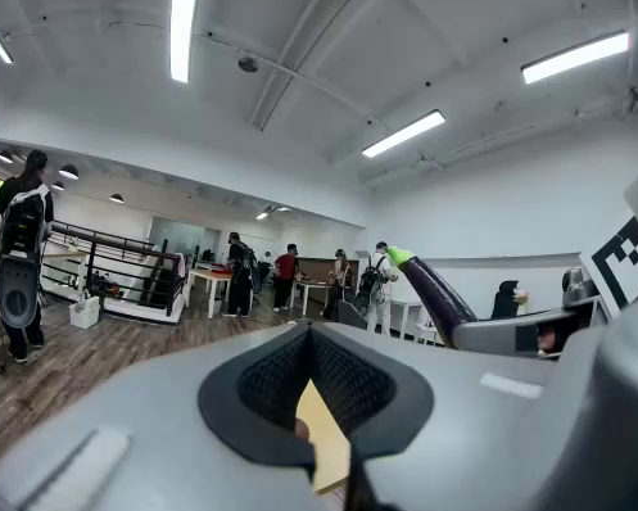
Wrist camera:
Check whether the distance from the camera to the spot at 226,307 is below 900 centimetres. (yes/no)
Yes
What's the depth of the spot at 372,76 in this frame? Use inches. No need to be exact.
It's roughly 71 inches from the lens.
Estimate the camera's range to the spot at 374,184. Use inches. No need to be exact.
About 173 inches from the camera.
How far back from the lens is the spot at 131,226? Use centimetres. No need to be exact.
About 423 centimetres from the camera.
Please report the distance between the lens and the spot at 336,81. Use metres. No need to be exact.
Approximately 1.97 metres.
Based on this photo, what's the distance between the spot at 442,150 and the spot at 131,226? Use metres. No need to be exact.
Estimated: 7.96 metres.
